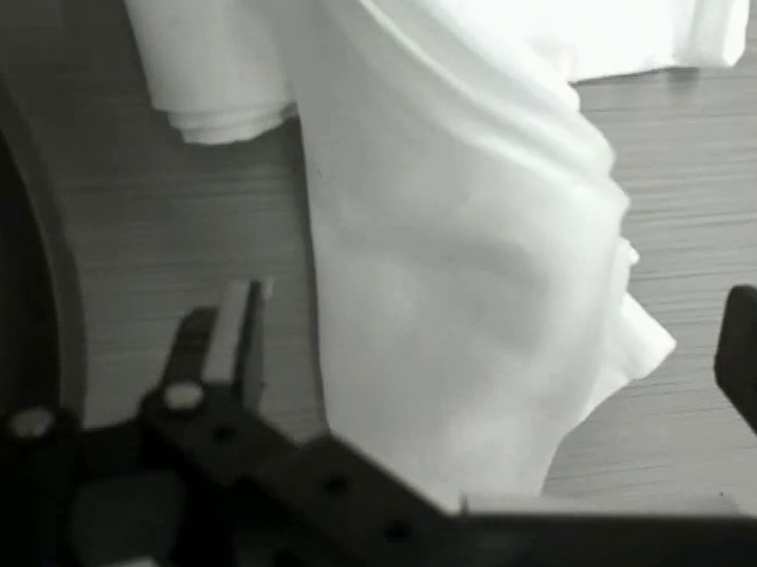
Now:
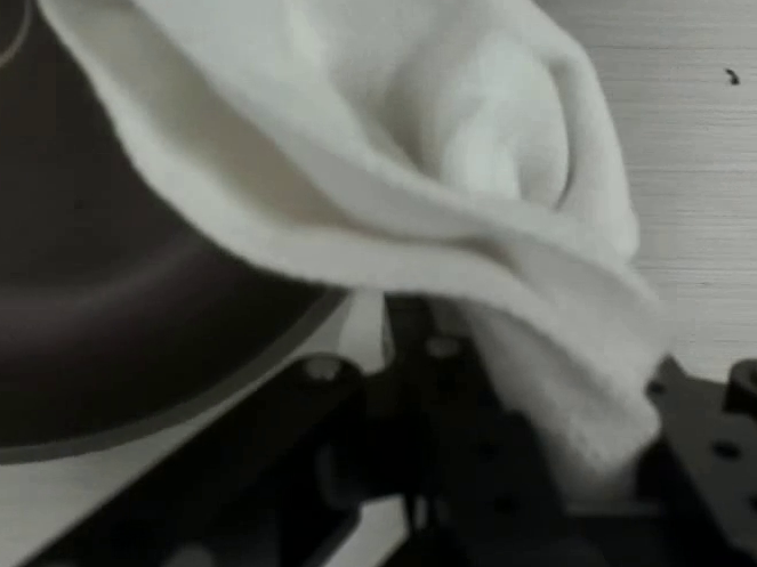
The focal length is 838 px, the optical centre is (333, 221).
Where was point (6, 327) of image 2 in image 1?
out of view
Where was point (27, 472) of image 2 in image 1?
out of view
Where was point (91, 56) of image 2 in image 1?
moved
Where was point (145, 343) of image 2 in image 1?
out of view
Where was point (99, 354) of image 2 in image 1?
out of view
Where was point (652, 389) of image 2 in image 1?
on the gripper
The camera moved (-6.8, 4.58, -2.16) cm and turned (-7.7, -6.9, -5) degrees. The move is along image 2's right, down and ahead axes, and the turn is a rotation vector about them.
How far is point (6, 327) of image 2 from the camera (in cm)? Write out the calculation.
In image 1: out of view, so can't triangulate
Depth by eye ≈ 33.7 cm
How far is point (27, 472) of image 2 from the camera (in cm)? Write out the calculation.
In image 1: out of view, so can't triangulate
Depth by eye ≈ 38.3 cm
